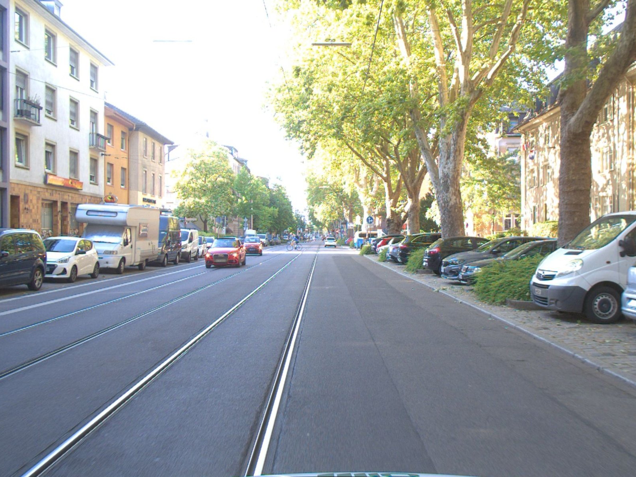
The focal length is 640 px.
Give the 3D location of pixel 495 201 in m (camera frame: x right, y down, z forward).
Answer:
(16.37, -3.28, 58.81)

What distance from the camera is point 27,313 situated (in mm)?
13396

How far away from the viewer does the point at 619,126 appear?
37.1m

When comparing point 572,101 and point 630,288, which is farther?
point 572,101

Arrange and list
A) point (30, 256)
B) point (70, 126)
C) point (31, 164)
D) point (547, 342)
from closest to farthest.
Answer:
point (547, 342) < point (30, 256) < point (31, 164) < point (70, 126)

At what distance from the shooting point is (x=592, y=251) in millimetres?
11120

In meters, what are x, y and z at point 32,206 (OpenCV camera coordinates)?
(-15.46, -1.63, 35.24)

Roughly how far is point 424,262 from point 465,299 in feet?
30.4

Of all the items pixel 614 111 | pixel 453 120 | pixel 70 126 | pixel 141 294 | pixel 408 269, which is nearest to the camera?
pixel 141 294

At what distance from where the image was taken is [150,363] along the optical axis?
7916 mm

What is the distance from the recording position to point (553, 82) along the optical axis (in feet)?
45.0

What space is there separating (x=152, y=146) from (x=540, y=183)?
3317 centimetres

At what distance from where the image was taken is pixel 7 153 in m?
32.2

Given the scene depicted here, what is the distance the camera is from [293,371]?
288 inches

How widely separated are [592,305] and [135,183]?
4635 centimetres

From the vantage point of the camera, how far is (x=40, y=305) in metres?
14.8

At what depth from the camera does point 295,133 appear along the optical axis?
41425 millimetres

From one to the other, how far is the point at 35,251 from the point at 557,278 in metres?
14.7

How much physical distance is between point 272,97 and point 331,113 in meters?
4.16

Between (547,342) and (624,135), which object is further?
(624,135)

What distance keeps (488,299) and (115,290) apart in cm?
1051

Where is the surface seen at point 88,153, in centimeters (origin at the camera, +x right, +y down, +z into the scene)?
(-1552, -552, 4388)

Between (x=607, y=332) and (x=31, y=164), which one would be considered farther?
(x=31, y=164)
